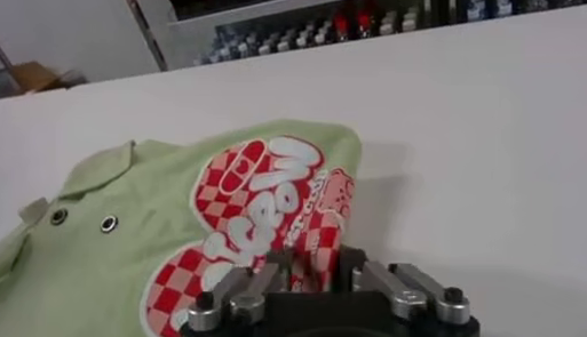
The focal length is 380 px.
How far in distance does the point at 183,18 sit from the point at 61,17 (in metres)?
1.431

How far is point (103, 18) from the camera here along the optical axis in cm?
224.4

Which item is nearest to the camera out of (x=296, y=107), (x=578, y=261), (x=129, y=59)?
(x=578, y=261)

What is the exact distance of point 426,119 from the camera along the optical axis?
31.4 centimetres

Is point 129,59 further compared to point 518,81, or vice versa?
point 129,59

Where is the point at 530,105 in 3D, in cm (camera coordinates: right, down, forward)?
(18.5, -4.9, 29.0)

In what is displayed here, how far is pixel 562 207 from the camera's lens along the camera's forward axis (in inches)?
8.20

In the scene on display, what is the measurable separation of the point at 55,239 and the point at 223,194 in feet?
0.497

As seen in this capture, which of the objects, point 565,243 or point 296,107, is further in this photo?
point 296,107

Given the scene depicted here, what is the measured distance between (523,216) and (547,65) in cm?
18.8

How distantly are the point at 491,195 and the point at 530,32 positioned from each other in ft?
0.818

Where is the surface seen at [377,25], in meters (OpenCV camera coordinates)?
(0.270, -0.460, 1.222)

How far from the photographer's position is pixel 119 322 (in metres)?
0.219

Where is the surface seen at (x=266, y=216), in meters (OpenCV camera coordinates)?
(-0.017, 0.030, 0.235)

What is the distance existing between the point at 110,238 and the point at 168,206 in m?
0.049

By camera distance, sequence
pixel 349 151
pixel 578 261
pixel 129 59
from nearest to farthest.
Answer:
pixel 578 261 < pixel 349 151 < pixel 129 59

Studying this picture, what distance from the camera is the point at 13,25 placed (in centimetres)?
249.4

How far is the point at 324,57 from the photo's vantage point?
1.600 ft

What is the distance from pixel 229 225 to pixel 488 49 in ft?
1.039

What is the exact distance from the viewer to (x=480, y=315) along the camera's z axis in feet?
0.574

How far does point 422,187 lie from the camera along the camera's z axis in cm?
25.3

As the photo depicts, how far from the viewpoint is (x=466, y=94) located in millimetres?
327
